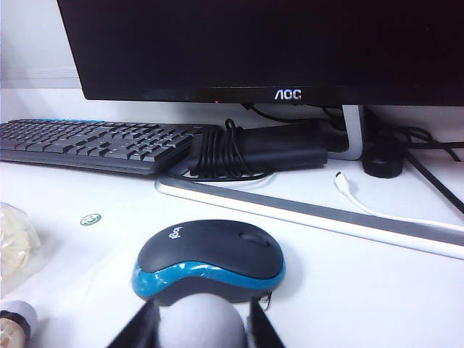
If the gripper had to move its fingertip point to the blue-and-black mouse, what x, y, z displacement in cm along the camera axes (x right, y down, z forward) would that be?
(0.4, 1.3, 9.6)
